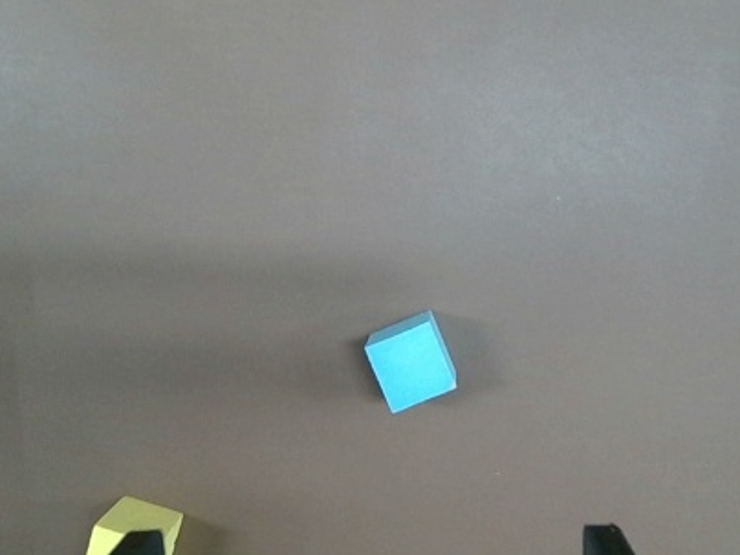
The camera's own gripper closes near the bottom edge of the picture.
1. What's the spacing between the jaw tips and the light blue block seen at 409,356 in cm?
42.2 centimetres.
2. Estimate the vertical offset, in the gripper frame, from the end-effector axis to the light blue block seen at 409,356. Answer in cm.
5.5 centimetres down.
